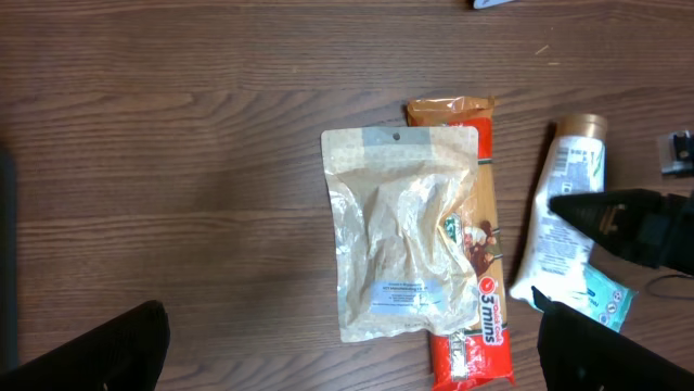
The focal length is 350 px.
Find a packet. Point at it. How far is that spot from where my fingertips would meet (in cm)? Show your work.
Where the fingertips would meet: pixel (345, 321), depth ≈ 9.5 cm
Packet: pixel (401, 169), depth ≈ 35.5 cm
Ahead = object depth − fingertip depth = 35.5 − 9.5 = 26.0 cm
Right of the fingertips ≈ 5.4 cm
Down from the fingertips ≈ -6.1 cm
Straight-line distance = √(ahead² + right² + down²) = √(26.0² + 5.4² + (-6.1)²) = 27.2 cm
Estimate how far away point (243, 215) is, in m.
0.373
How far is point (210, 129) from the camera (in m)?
0.366
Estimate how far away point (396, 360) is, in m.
0.400
